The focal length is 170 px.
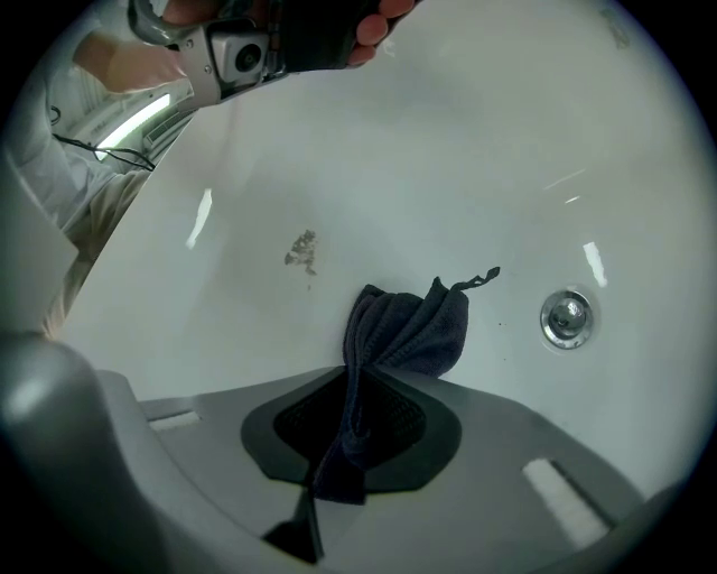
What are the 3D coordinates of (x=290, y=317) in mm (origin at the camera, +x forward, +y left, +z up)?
(126, 53, -26)

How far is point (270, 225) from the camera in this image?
0.438ft

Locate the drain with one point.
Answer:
(566,317)

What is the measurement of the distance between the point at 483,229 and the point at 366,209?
13.5cm

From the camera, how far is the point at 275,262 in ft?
0.43

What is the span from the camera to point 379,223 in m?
0.15

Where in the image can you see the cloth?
[409,331]

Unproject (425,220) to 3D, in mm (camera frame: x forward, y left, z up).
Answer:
(159, -67, 65)

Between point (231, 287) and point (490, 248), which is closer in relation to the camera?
point (231, 287)

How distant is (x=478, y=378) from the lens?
0.14 metres

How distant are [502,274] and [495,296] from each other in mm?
29

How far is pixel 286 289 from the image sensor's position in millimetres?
129

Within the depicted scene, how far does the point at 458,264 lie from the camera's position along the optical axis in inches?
6.30

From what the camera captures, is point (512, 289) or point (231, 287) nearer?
point (231, 287)

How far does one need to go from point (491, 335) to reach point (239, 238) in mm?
264

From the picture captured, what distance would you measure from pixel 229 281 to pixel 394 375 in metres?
0.14

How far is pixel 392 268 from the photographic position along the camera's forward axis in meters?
0.15

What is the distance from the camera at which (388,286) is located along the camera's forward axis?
0.15m
